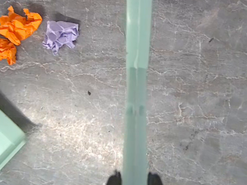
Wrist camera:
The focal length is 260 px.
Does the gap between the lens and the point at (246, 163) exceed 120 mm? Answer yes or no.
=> Yes
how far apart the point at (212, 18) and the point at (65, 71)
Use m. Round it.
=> 0.17 m
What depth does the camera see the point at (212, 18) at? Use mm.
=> 257 mm
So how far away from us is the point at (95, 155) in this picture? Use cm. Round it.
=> 31 cm
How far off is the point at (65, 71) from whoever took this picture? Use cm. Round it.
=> 29 cm
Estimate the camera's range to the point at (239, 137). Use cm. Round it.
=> 29 cm
